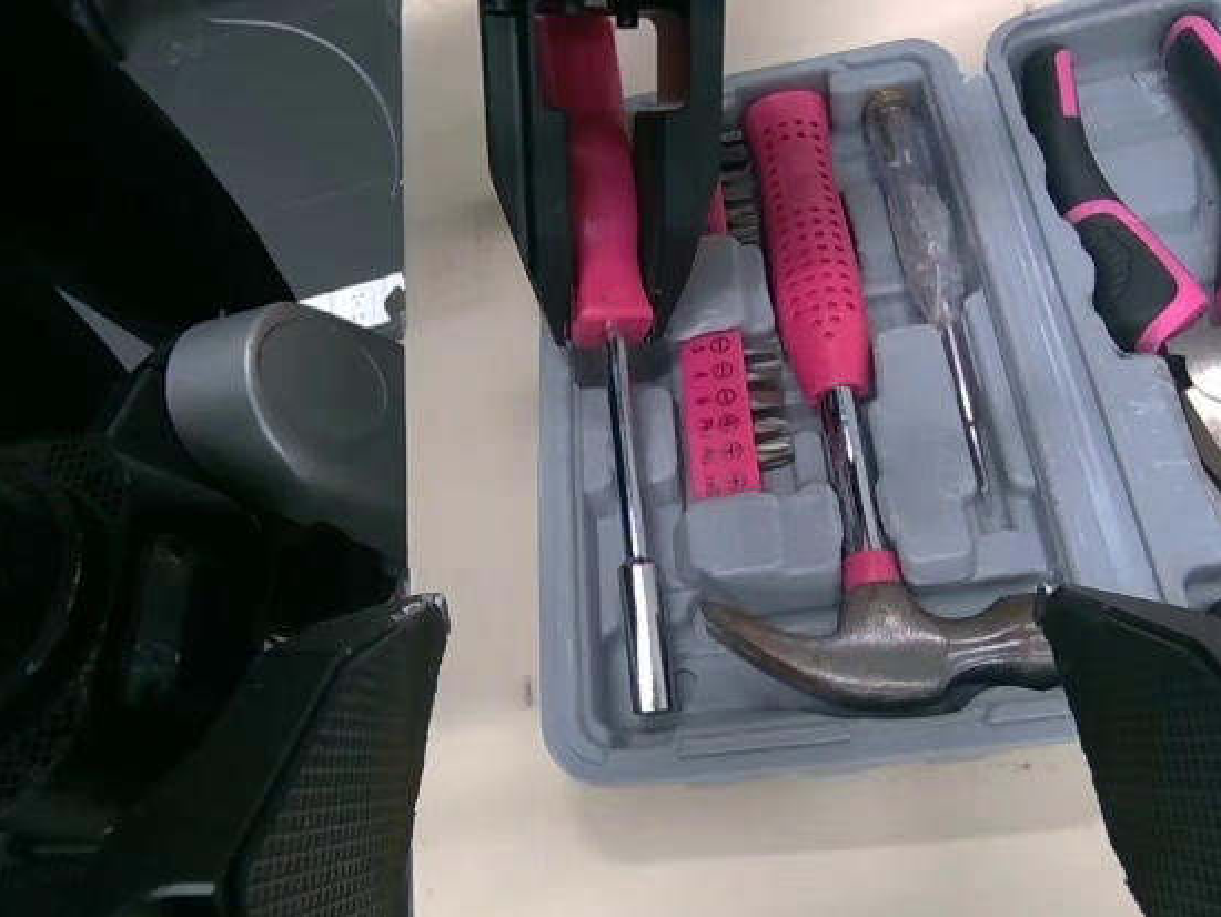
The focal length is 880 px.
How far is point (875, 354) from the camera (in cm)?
21.0
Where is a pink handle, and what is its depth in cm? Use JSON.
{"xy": [820, 300], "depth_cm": 21.6}
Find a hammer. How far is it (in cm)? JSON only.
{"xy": [893, 660], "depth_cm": 17.9}
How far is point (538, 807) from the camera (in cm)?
20.1
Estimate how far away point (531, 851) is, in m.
0.198
